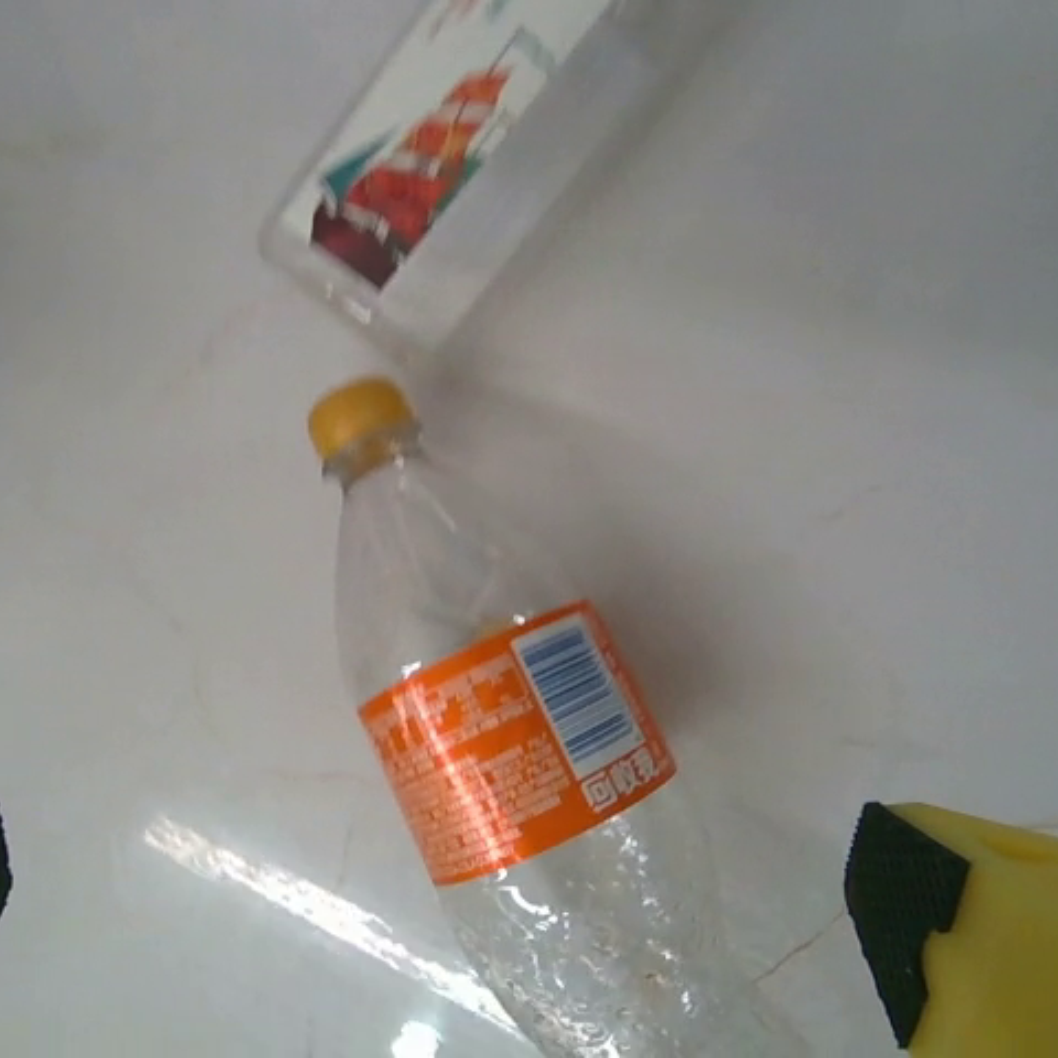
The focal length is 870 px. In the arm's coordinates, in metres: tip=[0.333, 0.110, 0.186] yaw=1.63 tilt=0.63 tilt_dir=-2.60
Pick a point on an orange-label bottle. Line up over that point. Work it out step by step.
Orange-label bottle: pixel (519, 750)
Spot straight below the gripper: (580, 713)
Offset right in the image ≈ -0.012 m
Offset up in the image ≈ -0.007 m
Image right, in the arm's axes = (cos(yaw), sin(yaw)) = (cos(1.63), sin(1.63)) = (-0.059, 0.998)
Image up, in the arm's axes = (-sin(yaw), cos(yaw)) = (-0.998, -0.059)
Move = offset right × image right + offset up × image up = -0.012 × (-0.059, 0.998) + (-0.007) × (-0.998, -0.059) = (0.008, -0.012) m
Target = tip + move = (0.333, 0.110) + (0.008, -0.012) = (0.341, 0.098) m
Length of the move = √(0.008² + (-0.012)²) = 0.014 m
Already lined up (within 0.02 m)? 0.014 < 0.02, so yes
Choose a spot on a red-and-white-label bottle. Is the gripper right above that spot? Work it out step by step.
Red-and-white-label bottle: pixel (433, 177)
Spot straight below the gripper: (580, 713)
Offset right in the image ≈ -0.035 m
Offset up in the image ≈ 0.133 m
Image right, in the arm's axes = (cos(yaw), sin(yaw)) = (cos(1.63), sin(1.63)) = (-0.059, 0.998)
Image up, in the arm's axes = (-sin(yaw), cos(yaw)) = (-0.998, -0.059)
Move = offset right × image right + offset up × image up = -0.035 × (-0.059, 0.998) + 0.133 × (-0.998, -0.059) = (-0.131, -0.043) m
Target = tip + move = (0.333, 0.110) + (-0.131, -0.043) = (0.202, 0.067) m
Length of the move = √((-0.131)² + (-0.043)²) = 0.138 m
Lined up (within 0.02 m)? 0.138 ≥ 0.02, so no
